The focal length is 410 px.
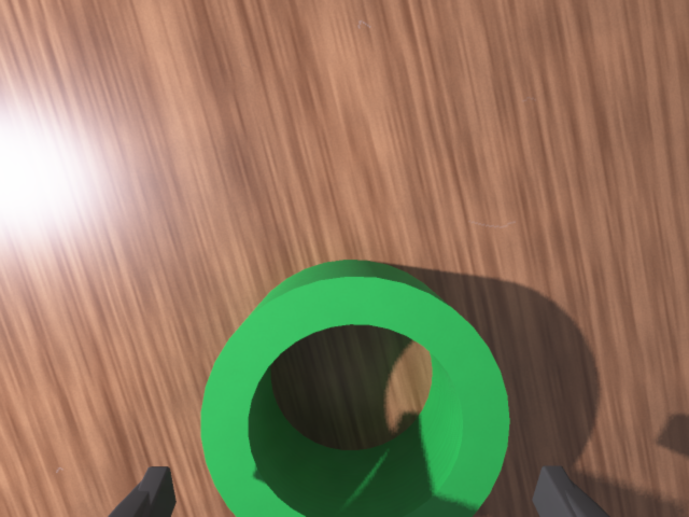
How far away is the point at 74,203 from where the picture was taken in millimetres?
181

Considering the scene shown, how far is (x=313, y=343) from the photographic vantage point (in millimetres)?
190

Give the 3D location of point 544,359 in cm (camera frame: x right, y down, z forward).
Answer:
(9.4, 4.7, 19.2)

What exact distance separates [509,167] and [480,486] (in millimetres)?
129

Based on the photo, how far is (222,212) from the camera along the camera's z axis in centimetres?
18.2

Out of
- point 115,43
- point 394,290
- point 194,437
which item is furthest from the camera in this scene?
point 194,437

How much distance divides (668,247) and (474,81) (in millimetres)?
117

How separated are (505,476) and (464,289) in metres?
0.096

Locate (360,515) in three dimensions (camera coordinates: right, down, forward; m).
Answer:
(0.006, 0.097, 0.154)

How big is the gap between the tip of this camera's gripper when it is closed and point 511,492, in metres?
0.119

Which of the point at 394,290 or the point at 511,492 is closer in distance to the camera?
the point at 394,290

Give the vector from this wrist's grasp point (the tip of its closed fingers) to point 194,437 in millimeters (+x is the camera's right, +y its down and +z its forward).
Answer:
(-76, 18, 72)

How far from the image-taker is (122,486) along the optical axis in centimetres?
19.7

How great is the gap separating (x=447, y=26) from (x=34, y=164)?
0.618 feet

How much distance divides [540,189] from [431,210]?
0.164ft

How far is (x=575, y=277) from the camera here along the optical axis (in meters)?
0.188

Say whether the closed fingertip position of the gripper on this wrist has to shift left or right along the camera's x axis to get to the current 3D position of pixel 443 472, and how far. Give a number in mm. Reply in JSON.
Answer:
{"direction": "right", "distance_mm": 32}

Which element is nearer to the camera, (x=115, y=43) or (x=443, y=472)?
(x=443, y=472)

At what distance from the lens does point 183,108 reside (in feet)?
0.579

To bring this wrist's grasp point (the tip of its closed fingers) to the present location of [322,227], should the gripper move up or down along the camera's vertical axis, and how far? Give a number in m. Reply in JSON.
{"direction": "up", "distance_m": 0.082}

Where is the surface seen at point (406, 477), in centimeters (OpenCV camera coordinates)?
(2.5, 8.9, 16.6)

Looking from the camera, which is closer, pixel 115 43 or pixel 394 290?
pixel 394 290

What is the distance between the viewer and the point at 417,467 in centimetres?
16.7

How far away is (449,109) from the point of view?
17.8 cm

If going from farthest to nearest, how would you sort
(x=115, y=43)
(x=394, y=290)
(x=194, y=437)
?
(x=194, y=437) > (x=115, y=43) > (x=394, y=290)

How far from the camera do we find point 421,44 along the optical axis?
175mm

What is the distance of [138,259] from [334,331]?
95 mm
